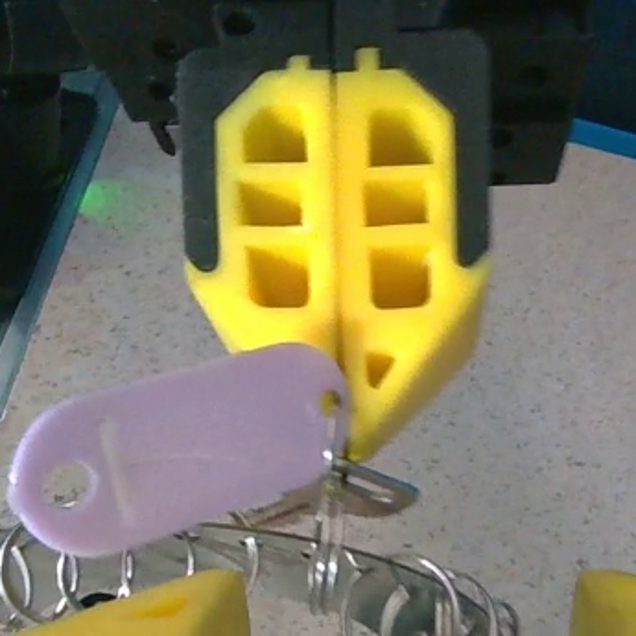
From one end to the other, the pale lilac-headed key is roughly 4.9 centimeters.
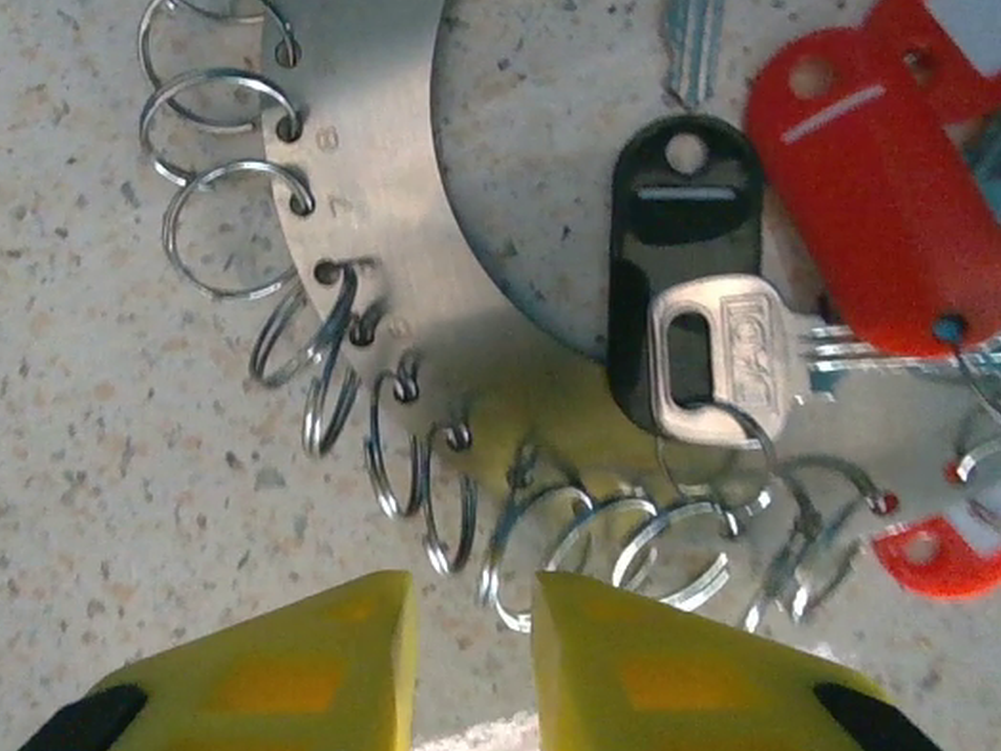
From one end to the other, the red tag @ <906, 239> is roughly 4.7 centimeters.
